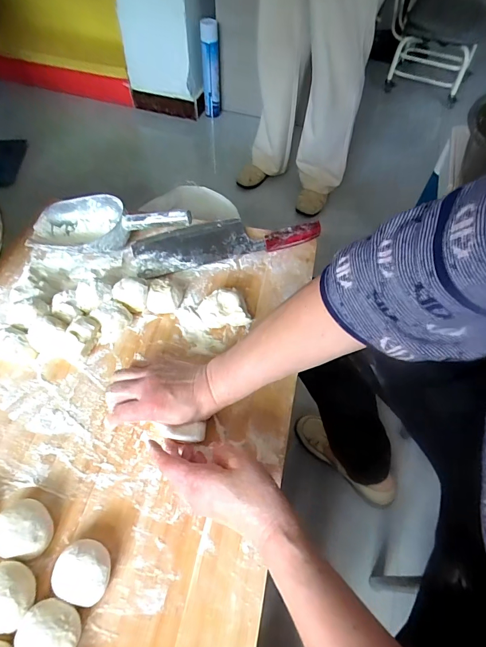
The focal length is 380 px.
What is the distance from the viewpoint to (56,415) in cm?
46.8

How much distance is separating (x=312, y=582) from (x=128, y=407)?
0.797 feet

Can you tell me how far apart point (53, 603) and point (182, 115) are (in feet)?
6.001

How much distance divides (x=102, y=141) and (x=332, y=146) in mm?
943

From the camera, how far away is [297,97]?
1579mm

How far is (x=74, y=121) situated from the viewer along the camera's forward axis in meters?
1.544

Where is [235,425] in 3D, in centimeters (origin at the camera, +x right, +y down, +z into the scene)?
(-0.9, 12.3, 46.1)

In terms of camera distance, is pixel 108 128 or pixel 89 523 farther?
pixel 108 128

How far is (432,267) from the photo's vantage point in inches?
10.02

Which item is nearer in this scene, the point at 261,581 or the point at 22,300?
the point at 261,581

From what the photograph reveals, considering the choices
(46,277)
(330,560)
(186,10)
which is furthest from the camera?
(186,10)

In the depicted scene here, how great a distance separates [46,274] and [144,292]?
179 millimetres

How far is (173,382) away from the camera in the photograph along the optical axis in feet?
1.416

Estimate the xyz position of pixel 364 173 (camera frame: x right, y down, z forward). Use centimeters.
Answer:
(51.5, -64.0, 162.1)

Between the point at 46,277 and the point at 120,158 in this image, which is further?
the point at 120,158

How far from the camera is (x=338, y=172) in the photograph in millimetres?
1376

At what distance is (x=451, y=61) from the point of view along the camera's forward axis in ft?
5.791

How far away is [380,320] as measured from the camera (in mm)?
310

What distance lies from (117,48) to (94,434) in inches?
87.40

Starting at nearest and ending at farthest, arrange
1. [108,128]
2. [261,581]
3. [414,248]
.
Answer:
[414,248]
[261,581]
[108,128]

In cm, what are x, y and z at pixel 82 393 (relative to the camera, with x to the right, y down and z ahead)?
(-20.4, 8.9, 48.5)

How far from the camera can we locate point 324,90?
115.7 cm

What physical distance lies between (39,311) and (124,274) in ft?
0.438
